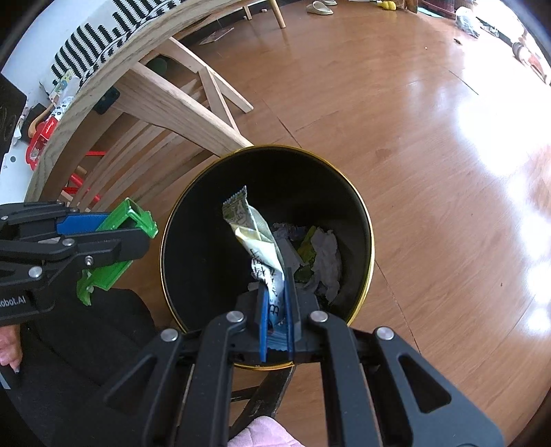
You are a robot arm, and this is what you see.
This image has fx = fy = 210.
Find the distance between the surface at (x=181, y=113) and the surface at (x=423, y=348). [inches] A rough figure will do. Tell me briefly.
=> Estimated: 25 inches.
Tell me the distance between the camera and the surface at (x=198, y=60). [inches] A rough figure will do. Tell me briefly.
=> It's roughly 16 inches from the lens.
Which is at a greater distance from the camera, the surface at (x=409, y=141) or the surface at (x=423, y=348)? Tell me briefly.
=> It would be the surface at (x=409, y=141).
Tell me the distance from the viewpoint to the surface at (x=385, y=154). [inches] A rough figure will do. Tell me briefly.
=> Depth: 19 inches.
What distance is the surface at (x=403, y=119) from the camera at in inches? A rough figure will do. Tell me briefly.
=> The surface at (x=403, y=119) sits about 20 inches away.
How much distance separates the camera from the surface at (x=286, y=59) in inches? A rough figure will do. Tell me briefly.
=> That's 28 inches.
